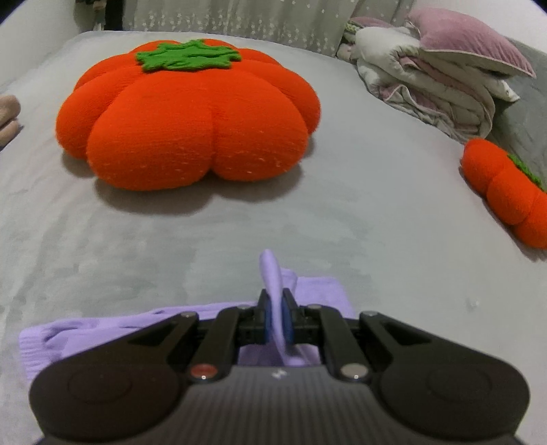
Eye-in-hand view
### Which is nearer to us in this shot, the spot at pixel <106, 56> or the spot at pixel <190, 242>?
spot at pixel <190, 242>

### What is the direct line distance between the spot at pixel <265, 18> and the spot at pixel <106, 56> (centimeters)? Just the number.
151.4

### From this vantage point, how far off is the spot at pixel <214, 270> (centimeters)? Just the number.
21.1

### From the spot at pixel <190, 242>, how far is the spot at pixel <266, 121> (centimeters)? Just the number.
13.8

